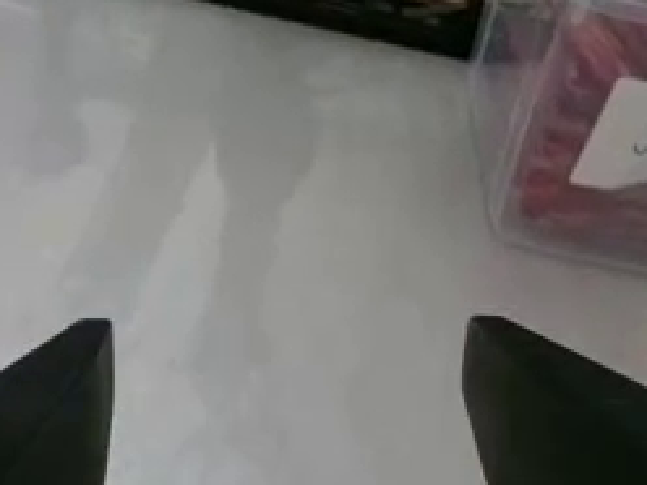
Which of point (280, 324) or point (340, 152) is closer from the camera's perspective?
point (280, 324)

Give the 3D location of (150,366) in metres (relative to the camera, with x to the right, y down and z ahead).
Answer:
(-0.072, 0.051, 0.343)

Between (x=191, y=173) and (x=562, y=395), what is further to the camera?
(x=191, y=173)

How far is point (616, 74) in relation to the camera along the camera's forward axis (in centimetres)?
39.9

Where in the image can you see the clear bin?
(536, 35)

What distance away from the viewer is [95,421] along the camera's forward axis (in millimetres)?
92

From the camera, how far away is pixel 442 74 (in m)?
0.62

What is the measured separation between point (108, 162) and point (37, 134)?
4.6 centimetres

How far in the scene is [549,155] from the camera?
43.5 cm

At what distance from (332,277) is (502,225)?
108mm

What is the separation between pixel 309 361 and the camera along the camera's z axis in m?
0.37

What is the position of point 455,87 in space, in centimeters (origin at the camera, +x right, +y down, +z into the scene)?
(9.1, -11.0, 61.3)

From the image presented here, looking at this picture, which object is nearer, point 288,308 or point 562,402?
point 562,402

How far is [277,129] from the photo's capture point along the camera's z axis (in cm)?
51.3

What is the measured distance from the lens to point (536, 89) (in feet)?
1.39

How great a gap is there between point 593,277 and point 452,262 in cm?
7.7

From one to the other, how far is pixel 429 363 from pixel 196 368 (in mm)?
105

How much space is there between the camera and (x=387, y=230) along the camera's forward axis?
1.502 ft
